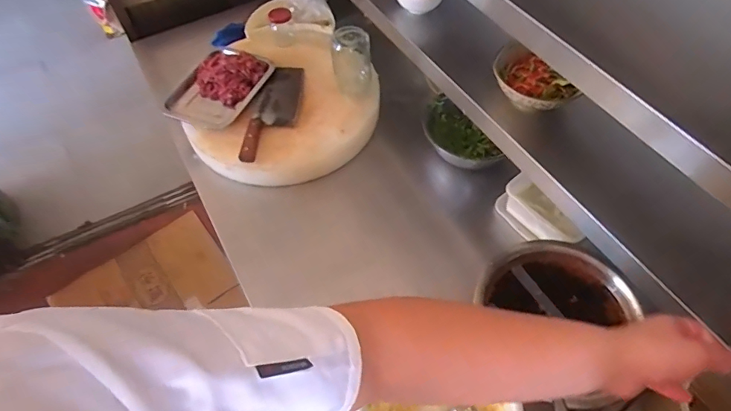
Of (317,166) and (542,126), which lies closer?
(542,126)

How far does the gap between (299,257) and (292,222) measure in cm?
7.9

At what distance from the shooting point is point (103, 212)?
2388mm

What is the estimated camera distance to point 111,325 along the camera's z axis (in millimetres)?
261

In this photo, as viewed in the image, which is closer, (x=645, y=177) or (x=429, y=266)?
(x=645, y=177)

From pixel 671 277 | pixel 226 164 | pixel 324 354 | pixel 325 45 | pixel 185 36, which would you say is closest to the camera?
pixel 324 354

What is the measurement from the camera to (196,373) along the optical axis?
0.270 meters

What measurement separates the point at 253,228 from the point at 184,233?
3.064ft

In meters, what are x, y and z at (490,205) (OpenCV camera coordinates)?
(0.265, 0.001, 0.977)

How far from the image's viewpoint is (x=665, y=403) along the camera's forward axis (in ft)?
2.338

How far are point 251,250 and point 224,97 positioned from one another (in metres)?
0.360

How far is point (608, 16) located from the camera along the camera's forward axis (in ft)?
3.355

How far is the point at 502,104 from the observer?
864 mm

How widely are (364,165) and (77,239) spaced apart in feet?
4.510

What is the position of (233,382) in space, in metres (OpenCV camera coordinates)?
(-0.081, 0.109, 0.285)

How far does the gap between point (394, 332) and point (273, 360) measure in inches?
5.12

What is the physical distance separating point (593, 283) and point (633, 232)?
0.118m

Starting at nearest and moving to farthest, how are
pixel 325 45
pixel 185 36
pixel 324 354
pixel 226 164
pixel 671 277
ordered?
pixel 324 354 → pixel 671 277 → pixel 226 164 → pixel 325 45 → pixel 185 36

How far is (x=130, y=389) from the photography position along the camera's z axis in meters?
0.241

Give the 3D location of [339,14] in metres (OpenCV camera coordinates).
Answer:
(-0.072, -0.532, 1.290)

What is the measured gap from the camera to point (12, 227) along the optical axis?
1536 mm

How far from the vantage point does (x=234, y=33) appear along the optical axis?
121.5 cm

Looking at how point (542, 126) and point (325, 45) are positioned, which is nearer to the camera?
point (542, 126)
